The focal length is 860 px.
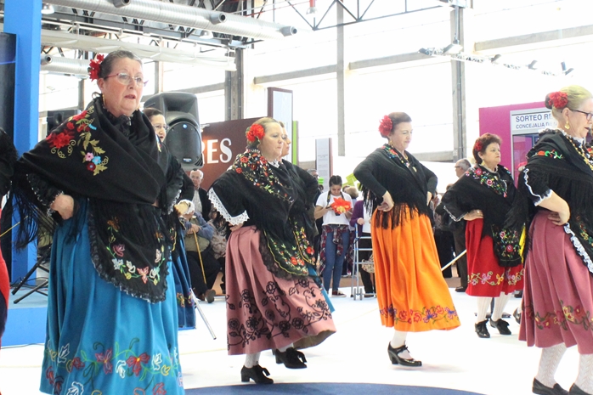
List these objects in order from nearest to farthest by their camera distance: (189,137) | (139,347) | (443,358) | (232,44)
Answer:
(139,347)
(443,358)
(189,137)
(232,44)

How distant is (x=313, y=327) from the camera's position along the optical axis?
4.42 meters

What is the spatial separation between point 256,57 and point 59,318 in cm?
1757

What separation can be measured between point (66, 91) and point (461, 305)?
705 inches

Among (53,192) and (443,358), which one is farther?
(443,358)

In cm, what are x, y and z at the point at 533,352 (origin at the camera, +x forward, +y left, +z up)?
(552, -147, -96)

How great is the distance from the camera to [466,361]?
5.23 m

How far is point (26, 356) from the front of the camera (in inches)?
214

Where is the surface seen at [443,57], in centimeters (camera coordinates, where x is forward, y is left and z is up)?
(1677, -282, 270)

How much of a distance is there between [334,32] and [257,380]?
14.7 meters

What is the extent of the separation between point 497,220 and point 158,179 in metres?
4.05

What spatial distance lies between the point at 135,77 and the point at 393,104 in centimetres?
1514

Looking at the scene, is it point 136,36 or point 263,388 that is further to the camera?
point 136,36

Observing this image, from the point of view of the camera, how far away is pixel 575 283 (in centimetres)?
375

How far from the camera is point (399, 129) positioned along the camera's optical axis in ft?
17.1

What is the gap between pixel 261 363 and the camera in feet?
17.2

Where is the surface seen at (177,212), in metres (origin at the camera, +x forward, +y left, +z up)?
(3.19, 0.44, -0.06)

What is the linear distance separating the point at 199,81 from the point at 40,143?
18.5 metres

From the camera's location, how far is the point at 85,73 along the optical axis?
17.2 m

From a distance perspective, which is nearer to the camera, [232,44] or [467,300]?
[467,300]

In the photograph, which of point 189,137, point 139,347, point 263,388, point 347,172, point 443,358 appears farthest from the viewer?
point 347,172

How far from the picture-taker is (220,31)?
46.8ft

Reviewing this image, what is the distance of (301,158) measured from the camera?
20.1 metres
